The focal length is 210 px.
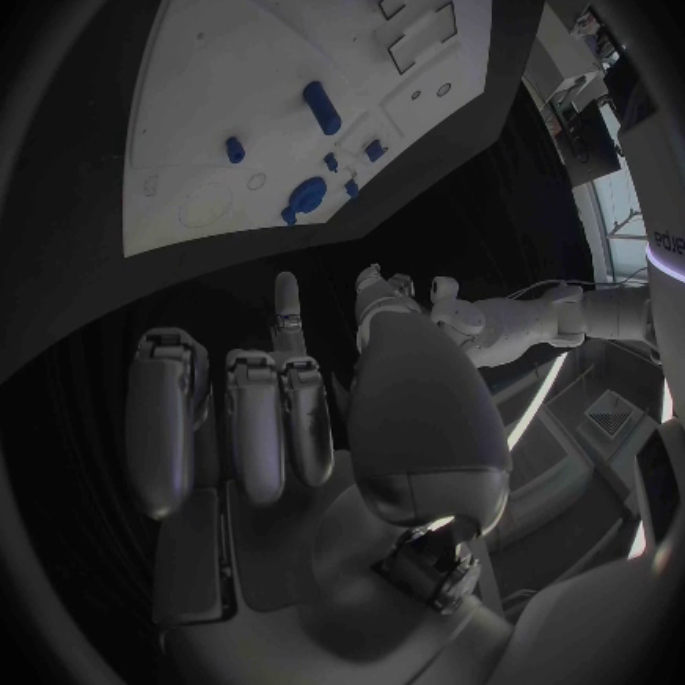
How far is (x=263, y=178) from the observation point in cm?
20.1

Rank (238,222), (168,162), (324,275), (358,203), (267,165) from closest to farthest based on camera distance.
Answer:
1. (168,162)
2. (267,165)
3. (238,222)
4. (358,203)
5. (324,275)

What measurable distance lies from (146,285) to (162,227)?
0.112 meters

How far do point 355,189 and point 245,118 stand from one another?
0.824ft

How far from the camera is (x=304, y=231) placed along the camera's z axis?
43.1cm

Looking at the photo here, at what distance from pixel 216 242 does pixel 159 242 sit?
3.83 inches

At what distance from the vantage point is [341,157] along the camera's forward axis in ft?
0.821

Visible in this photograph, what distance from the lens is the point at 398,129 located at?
23.7cm

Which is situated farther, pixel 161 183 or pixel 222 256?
pixel 222 256

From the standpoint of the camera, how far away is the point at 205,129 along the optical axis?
0.317ft

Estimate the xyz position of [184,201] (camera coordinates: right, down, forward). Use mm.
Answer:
(-154, -109, 152)

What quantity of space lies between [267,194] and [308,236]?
247mm

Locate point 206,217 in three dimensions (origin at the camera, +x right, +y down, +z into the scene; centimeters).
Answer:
(-15.7, -11.5, 19.5)

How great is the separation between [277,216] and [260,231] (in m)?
0.041

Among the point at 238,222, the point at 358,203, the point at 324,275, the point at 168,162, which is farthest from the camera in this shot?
the point at 324,275

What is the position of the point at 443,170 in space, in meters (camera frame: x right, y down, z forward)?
(0.317, -0.419, 0.522)

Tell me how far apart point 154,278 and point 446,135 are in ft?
1.847

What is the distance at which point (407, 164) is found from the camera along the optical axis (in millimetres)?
381

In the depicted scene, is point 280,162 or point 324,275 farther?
point 324,275

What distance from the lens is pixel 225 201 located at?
0.195 m

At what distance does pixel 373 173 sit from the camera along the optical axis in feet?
1.136

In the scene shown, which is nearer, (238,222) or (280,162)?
(280,162)

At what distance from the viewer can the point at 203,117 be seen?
0.087 metres
